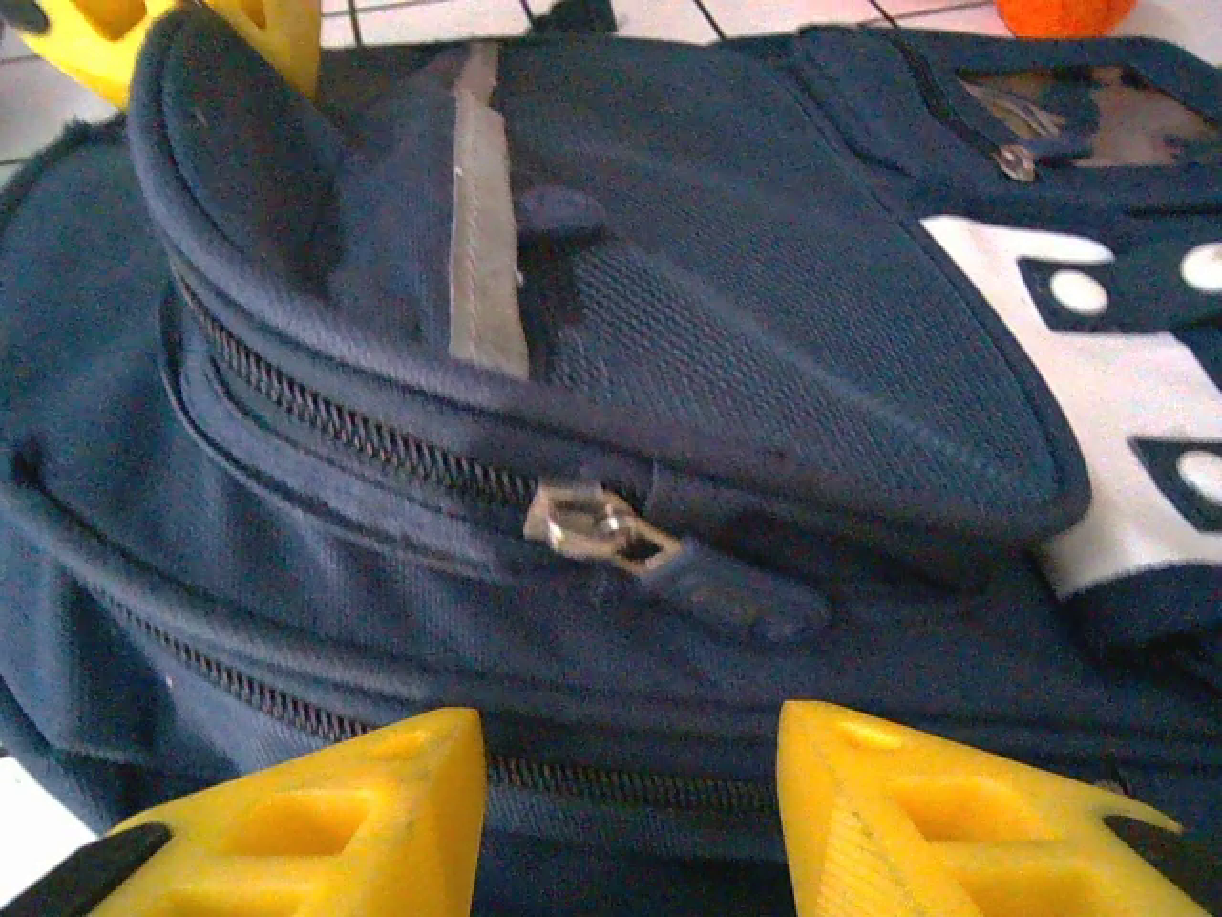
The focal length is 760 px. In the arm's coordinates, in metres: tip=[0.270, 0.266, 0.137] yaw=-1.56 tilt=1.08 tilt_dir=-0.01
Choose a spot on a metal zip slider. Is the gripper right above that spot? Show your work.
Metal zip slider: pixel (736, 597)
Spot straight below the gripper: (622, 774)
Gap right in the image: about 0.016 m
Gap up in the image: about 0.021 m
Image right, in the arm's axes = (cos(yaw), sin(yaw)) = (cos(-1.56), sin(-1.56)) = (0.011, -1.000)
Image up, in the arm's axes = (-sin(yaw), cos(yaw)) = (1.000, 0.011)
Move = gap right * image right + gap up * image up = 0.016 * (0.011, -1.000) + 0.021 * (1.000, 0.011) = (0.021, -0.016) m
Goal = tip + move = (0.270, 0.266) + (0.021, -0.016) = (0.291, 0.250) m
Length of the move = sqrt(0.021^2 + (-0.016)^2) = 0.026 m
Lined up (within 0.02 m)? 0.026 >= 0.02, so no
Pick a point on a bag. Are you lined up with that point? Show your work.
Bag: pixel (256, 564)
Spot straight below the gripper: (622, 774)
Gap right in the image: about -0.053 m
Gap up in the image: about 0.026 m
Image right, in the arm's axes = (cos(yaw), sin(yaw)) = (cos(-1.56), sin(-1.56)) = (0.011, -1.000)
Image up, in the arm's axes = (-sin(yaw), cos(yaw)) = (1.000, 0.011)
Move = gap right * image right + gap up * image up = -0.053 * (0.011, -1.000) + 0.026 * (1.000, 0.011) = (0.025, 0.053) m
Goal = tip + move = (0.270, 0.266) + (0.025, 0.053) = (0.295, 0.319) m
Length of the move = sqrt(0.025^2 + 0.053^2) = 0.059 m
Lined up (within 0.02 m)? 0.059 >= 0.02, so no
